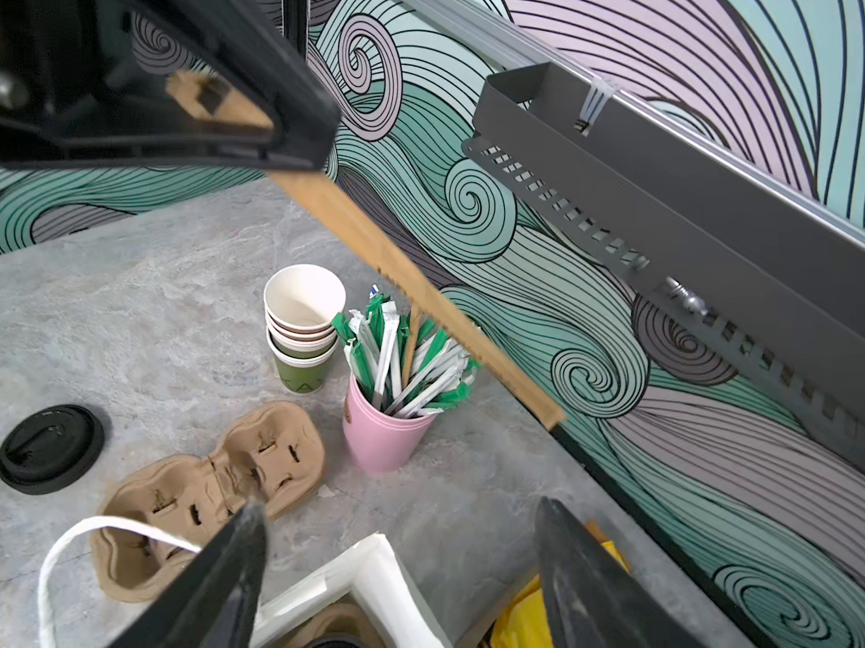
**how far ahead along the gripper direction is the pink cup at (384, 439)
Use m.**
Around 0.243 m forward.

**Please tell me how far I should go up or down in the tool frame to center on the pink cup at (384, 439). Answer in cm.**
Move 21.6 cm down.

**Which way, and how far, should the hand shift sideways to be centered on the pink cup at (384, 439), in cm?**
1.0 cm to the left, approximately.

